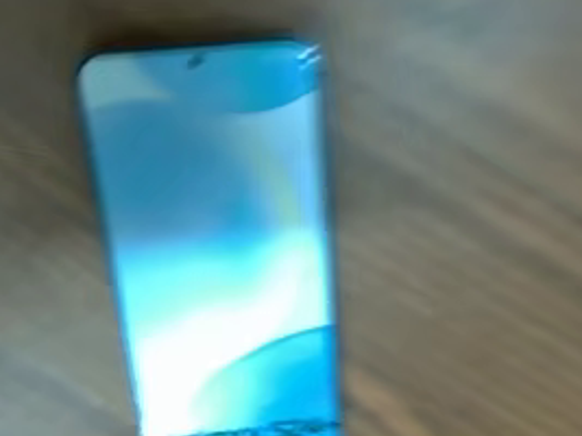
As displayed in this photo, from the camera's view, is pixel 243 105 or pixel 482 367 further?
pixel 482 367

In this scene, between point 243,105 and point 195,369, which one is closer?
point 243,105

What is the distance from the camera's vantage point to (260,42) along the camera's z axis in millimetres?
224

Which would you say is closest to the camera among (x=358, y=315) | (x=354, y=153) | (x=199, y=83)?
(x=199, y=83)

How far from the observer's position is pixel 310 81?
0.740 ft

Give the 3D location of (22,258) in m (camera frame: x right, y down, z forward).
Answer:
(-0.092, 0.014, 0.247)

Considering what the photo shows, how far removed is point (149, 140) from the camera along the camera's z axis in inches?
9.00

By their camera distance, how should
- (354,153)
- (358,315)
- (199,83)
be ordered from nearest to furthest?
(199,83), (354,153), (358,315)

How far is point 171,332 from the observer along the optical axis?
25.1 cm

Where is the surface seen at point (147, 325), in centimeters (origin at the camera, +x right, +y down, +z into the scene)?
(-5.0, 3.8, 25.0)

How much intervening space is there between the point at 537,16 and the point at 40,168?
0.561 feet

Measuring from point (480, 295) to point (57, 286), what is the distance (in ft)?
0.507

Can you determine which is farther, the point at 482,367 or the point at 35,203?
the point at 482,367

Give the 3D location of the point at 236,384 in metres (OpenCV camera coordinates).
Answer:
(-0.020, 0.062, 0.260)

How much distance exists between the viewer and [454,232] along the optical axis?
0.841 feet

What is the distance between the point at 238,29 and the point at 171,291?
0.295ft

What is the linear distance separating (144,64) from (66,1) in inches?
1.19

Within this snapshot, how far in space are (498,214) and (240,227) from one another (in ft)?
0.307

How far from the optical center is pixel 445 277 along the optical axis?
0.860ft

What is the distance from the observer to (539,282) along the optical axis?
266mm

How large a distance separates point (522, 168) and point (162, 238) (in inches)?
5.05

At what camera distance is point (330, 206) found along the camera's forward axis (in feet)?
0.819

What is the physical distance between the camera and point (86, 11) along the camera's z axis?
0.223m
